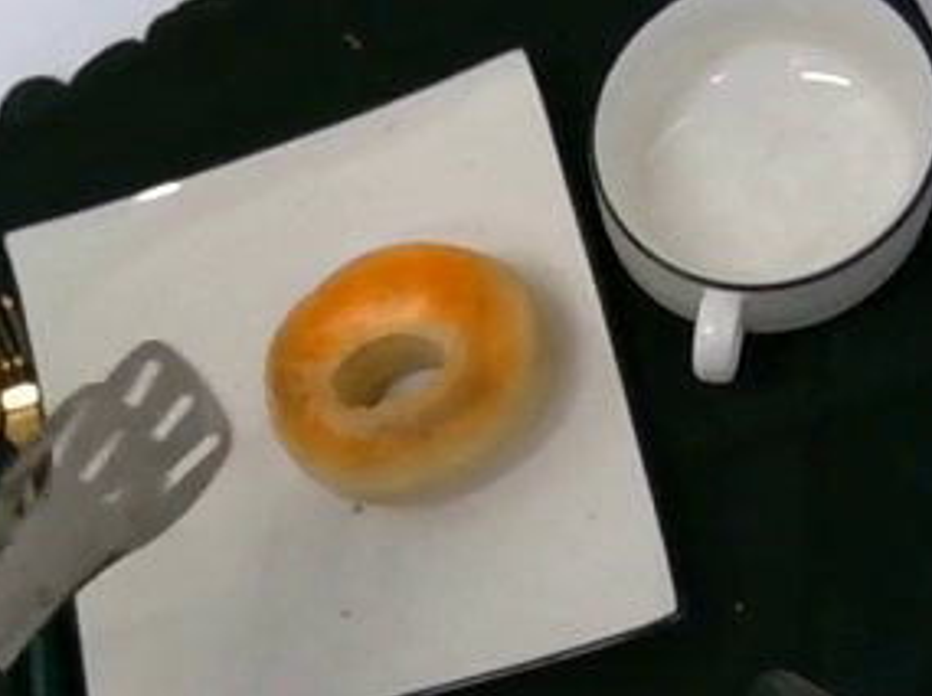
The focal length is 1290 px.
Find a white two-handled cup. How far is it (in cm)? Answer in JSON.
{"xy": [770, 135], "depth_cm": 42.4}
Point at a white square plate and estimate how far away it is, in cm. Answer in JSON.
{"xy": [331, 619], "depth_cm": 44.5}
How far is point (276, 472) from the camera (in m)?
0.461
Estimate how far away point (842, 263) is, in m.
0.378
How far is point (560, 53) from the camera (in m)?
0.462
